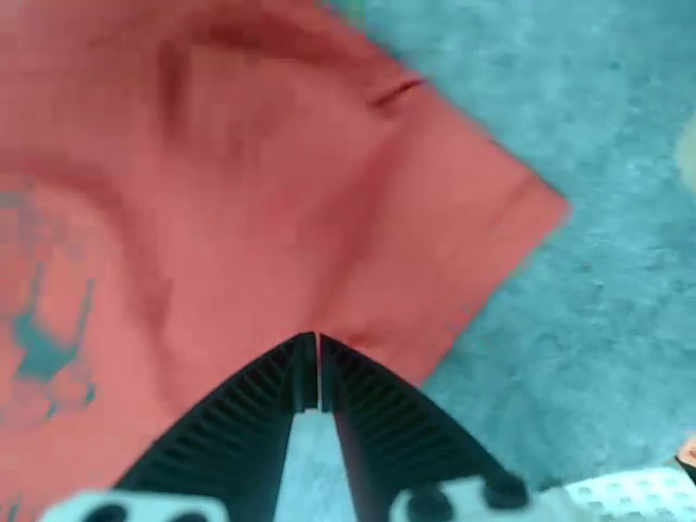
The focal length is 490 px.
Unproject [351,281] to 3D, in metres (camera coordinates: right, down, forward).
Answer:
(0.002, 0.007, 0.191)

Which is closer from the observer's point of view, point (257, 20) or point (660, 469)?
point (257, 20)

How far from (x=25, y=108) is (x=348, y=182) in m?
0.119

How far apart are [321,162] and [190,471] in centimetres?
11.9

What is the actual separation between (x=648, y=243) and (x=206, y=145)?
0.162 m

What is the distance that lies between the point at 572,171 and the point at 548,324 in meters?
0.057

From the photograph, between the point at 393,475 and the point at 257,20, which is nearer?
the point at 393,475

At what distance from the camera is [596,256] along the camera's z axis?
0.179m

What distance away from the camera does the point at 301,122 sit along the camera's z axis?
0.174m

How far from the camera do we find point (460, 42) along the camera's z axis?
0.538ft

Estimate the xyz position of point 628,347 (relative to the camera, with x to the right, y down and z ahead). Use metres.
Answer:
(0.103, 0.031, 0.181)

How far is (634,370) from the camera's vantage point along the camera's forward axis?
0.182m

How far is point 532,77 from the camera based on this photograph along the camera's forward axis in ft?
0.544

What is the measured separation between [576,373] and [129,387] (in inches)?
7.15

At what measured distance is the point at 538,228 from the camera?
0.591 ft

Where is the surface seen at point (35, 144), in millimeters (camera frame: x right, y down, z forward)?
(-114, -43, 180)

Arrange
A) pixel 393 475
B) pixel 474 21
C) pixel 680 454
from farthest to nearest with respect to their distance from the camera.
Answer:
pixel 680 454 > pixel 474 21 > pixel 393 475

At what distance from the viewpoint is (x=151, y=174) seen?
0.182m

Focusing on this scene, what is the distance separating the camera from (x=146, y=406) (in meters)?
0.213

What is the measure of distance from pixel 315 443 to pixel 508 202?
0.426 feet

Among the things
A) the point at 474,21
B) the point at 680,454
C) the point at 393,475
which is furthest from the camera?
the point at 680,454

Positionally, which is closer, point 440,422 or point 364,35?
point 440,422

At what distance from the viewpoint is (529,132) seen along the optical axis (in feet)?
0.562
